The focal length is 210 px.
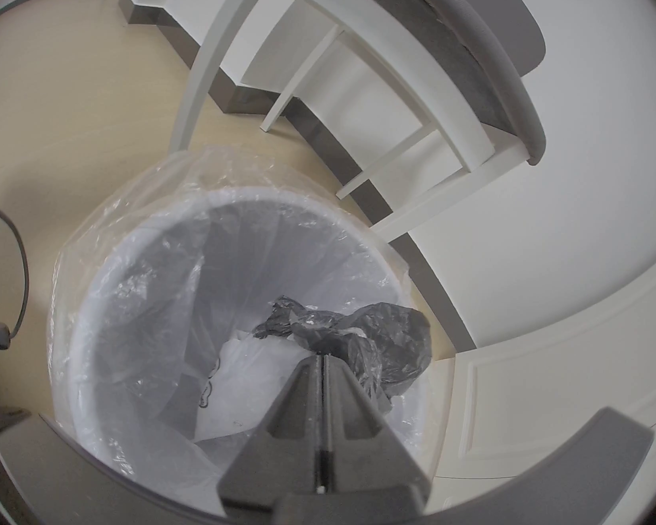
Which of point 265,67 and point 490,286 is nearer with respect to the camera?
point 265,67

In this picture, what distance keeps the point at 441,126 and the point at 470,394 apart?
657 millimetres

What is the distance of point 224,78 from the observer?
40.1 centimetres

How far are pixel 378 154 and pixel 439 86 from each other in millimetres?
511

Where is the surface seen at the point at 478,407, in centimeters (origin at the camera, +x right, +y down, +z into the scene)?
(40.5, 38.8, 41.0)

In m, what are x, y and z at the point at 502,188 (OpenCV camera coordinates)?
(0.541, -0.221, 0.496)

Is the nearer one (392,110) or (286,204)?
(286,204)

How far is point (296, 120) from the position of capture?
0.666 m

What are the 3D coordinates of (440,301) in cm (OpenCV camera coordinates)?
(47.3, 16.5, 79.8)

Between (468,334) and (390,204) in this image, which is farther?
(468,334)

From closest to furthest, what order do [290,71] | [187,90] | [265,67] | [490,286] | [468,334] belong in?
1. [187,90]
2. [265,67]
3. [290,71]
4. [490,286]
5. [468,334]

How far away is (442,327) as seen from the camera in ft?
2.789

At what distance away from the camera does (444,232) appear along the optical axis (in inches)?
26.05

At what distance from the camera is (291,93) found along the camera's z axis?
45.4 cm

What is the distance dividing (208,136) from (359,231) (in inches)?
18.78

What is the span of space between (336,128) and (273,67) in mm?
286

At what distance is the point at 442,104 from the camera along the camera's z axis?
0.152 metres

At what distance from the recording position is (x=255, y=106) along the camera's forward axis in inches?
20.41

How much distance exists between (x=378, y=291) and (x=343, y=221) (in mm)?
72

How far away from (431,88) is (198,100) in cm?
28.9

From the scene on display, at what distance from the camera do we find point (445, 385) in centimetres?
56.0

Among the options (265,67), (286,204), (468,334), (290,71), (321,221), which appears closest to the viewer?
(286,204)

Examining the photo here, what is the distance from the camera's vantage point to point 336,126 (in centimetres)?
62.4
